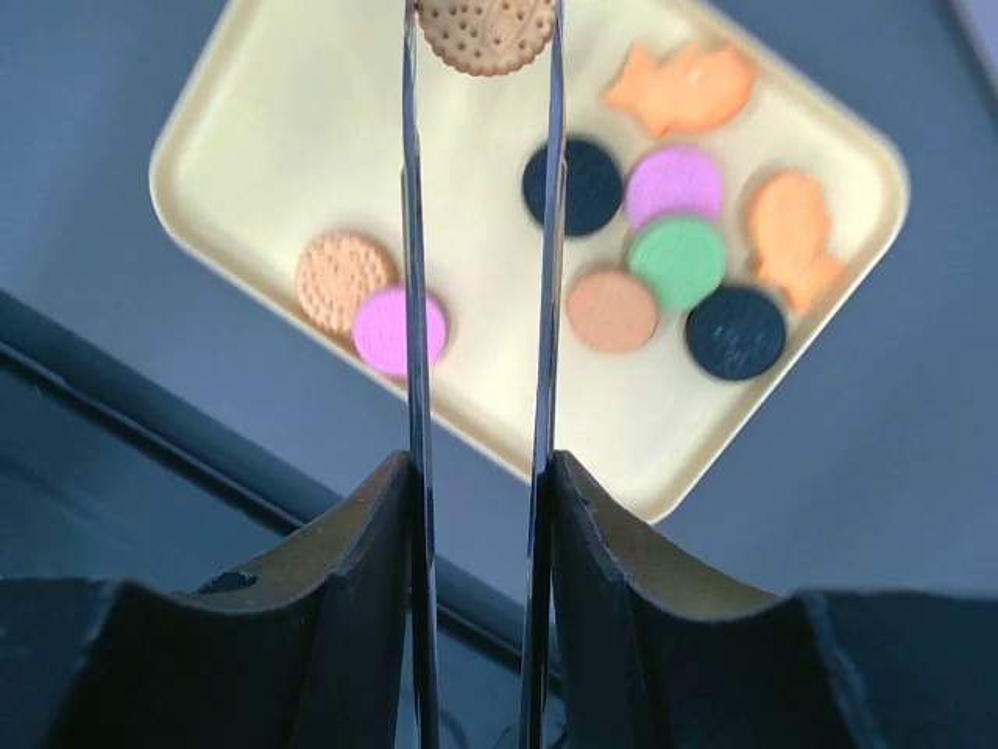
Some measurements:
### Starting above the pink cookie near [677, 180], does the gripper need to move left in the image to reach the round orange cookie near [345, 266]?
yes

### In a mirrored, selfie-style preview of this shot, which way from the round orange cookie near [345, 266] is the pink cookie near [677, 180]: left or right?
left

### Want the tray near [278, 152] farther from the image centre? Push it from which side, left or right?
right

